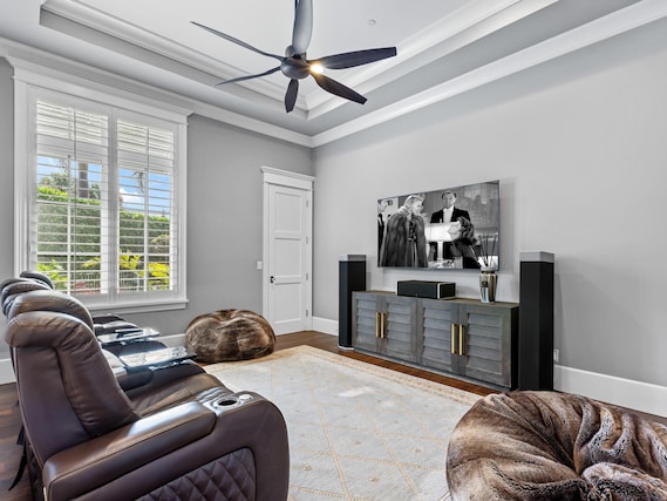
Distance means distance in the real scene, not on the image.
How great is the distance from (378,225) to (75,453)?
4380 mm

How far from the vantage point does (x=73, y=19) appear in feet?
11.4

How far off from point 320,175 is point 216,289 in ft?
8.20

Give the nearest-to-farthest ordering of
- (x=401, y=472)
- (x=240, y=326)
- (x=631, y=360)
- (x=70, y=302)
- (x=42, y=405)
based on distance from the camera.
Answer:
(x=42, y=405) < (x=70, y=302) < (x=401, y=472) < (x=631, y=360) < (x=240, y=326)

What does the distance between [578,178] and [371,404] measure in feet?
9.05

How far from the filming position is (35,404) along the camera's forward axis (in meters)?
1.17

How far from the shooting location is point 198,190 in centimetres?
495

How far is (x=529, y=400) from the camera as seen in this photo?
1.99m

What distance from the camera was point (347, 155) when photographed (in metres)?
5.75

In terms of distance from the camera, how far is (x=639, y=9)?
3.01 metres

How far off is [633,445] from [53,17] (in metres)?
5.13

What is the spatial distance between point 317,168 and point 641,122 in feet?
14.1

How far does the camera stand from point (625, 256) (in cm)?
314

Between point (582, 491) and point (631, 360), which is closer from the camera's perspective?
point (582, 491)

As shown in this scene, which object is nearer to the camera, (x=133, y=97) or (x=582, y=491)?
(x=582, y=491)

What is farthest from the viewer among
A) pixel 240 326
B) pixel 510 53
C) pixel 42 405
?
pixel 240 326

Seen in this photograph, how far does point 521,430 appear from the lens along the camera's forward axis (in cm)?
175

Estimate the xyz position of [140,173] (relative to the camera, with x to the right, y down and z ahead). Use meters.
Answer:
(-2.28, -0.91, 4.44)

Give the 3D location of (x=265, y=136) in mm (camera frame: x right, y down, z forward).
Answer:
(-1031, -1723, 5684)

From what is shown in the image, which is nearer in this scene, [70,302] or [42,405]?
[42,405]

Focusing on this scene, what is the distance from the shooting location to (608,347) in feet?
10.5

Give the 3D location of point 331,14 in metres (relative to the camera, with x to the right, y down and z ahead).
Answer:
(-0.02, -2.18, 3.46)

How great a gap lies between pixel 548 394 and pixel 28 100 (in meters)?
5.03
